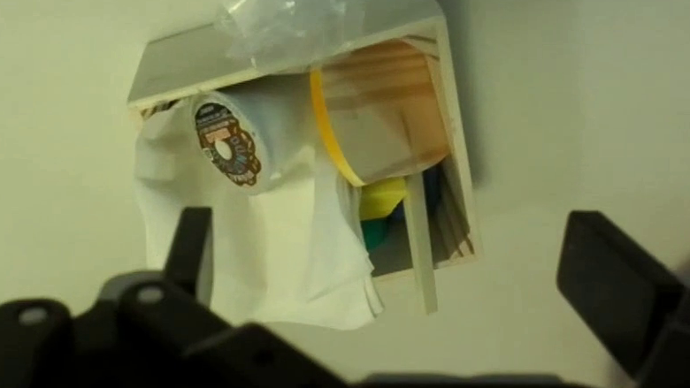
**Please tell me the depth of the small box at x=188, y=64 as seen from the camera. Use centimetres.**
About 27.4 cm

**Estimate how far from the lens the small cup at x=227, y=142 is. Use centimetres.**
About 26.8 cm

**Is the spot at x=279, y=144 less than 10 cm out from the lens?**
Nope

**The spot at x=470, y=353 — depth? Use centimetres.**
About 47.8 cm

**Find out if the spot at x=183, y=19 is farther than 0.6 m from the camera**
Nope

